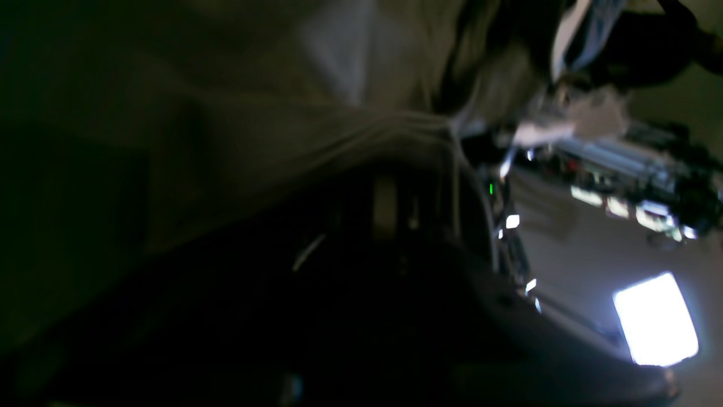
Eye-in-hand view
Estimate the extra distance from the camera to the surface at 658,340 compared with the surface at 599,108. Answer in mm. Reply in plain English. Roughly 644 millimeters.
Camera distance of the surface at 480,48 (mm)? Reply in plain English. 181 millimeters or so.
Checking: how far is the surface at 597,112 from my camera right now (mm)? Reply in plain English. About 224 millimeters.
I need to know: is the surface at 486,44 over 110 millimeters from the camera? Yes
Estimate depth: the surface at 486,54. Answer in mm. Reply in plain English. 182 millimeters or so.
What's the depth of the surface at 479,34 in this frame (mm)? Reply in plain English. Close to 181 millimeters.
Give an estimate of the distance between the surface at 599,108 and the surface at 479,34. Answer in mm. Reply in plain English. They're about 116 millimeters apart.
